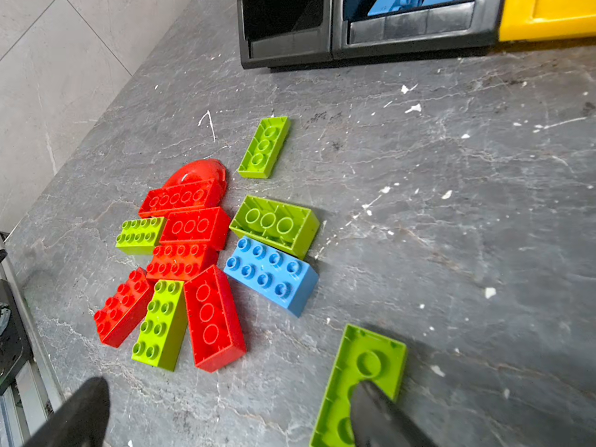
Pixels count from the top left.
1. Can you tell me whether the point at 327,253 or the veined grey floor at 535,221 is closer to the camera? Reply in plain English.
The veined grey floor at 535,221 is in front.
2. Nearer to camera: the point at 232,91, or the point at 149,375? Reply in plain English.
Looks like the point at 149,375.
3. For this image, is the camera closer to the point at 567,268 or not, when compared with the point at 144,259? Reply YES or NO.
YES
4. Please tell me the depth of the point at 193,79 as seen from the camera. Reply in plain English.
The depth is 18.9 inches.
